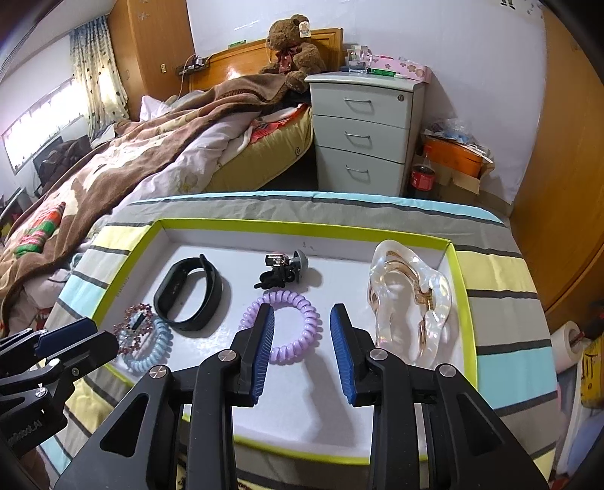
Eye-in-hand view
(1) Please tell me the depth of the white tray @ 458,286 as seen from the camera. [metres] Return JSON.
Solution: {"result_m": 0.134}
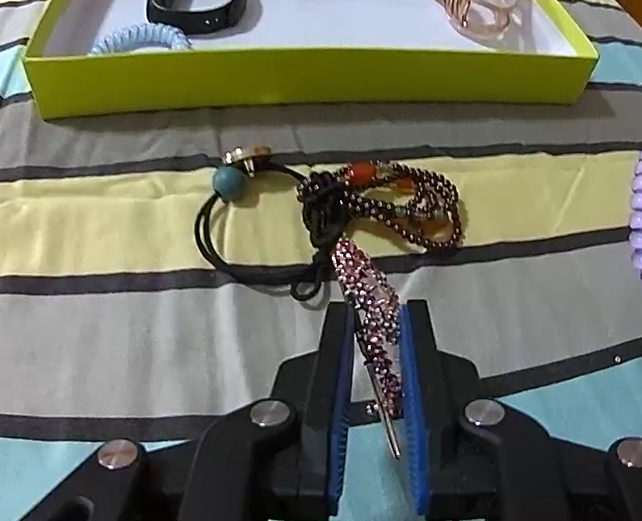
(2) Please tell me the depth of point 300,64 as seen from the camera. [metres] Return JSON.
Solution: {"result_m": 0.195}
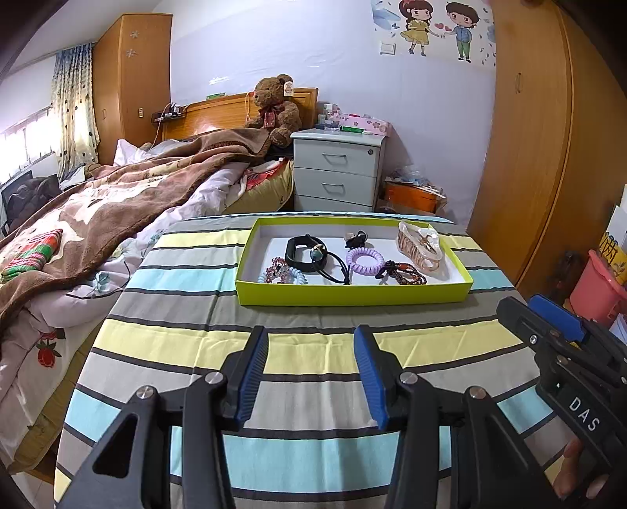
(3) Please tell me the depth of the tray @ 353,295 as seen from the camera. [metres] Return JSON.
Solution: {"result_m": 0.248}
